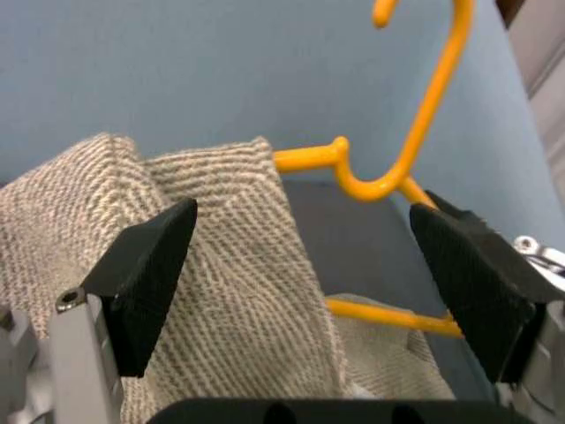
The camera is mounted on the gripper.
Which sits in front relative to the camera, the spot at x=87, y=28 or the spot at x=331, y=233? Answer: The spot at x=87, y=28.
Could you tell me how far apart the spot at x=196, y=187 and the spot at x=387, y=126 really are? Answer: 605 mm.
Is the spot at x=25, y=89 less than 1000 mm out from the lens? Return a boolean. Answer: True
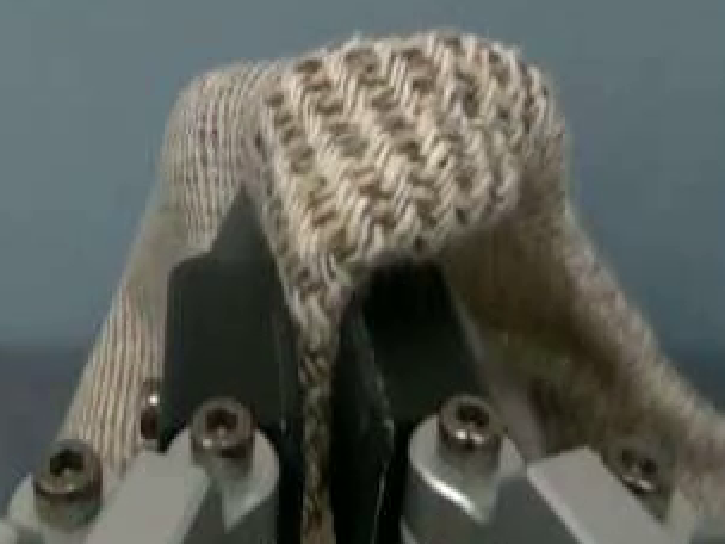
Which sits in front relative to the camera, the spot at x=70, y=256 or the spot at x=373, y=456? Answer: The spot at x=373, y=456.
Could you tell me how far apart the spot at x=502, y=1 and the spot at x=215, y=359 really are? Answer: 554 mm.
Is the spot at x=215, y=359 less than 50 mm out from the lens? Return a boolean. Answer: False
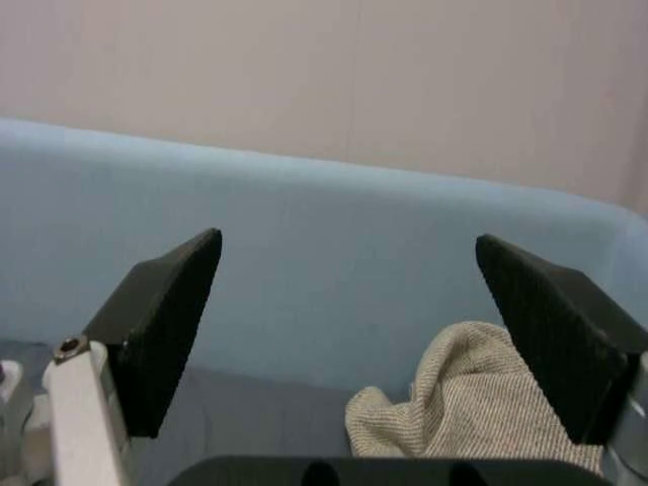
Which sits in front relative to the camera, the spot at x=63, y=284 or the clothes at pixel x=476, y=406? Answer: The clothes at pixel x=476, y=406.
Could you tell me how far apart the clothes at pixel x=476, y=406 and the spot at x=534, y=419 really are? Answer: 71 mm.
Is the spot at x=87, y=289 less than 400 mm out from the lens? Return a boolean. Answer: False
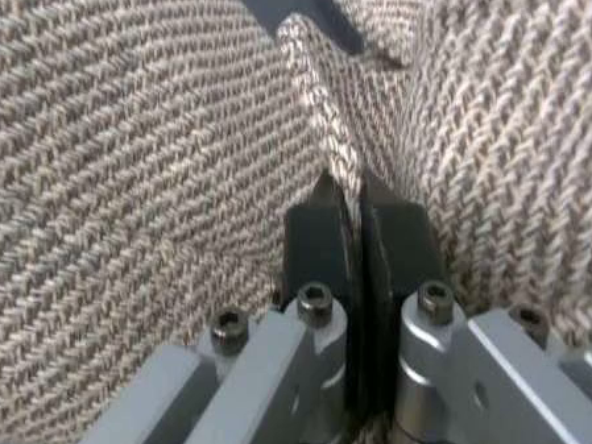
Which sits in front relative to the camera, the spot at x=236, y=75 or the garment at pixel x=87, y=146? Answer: The garment at pixel x=87, y=146.
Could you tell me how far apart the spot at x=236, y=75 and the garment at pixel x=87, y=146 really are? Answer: 51 mm.
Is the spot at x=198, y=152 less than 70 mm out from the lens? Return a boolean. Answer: False
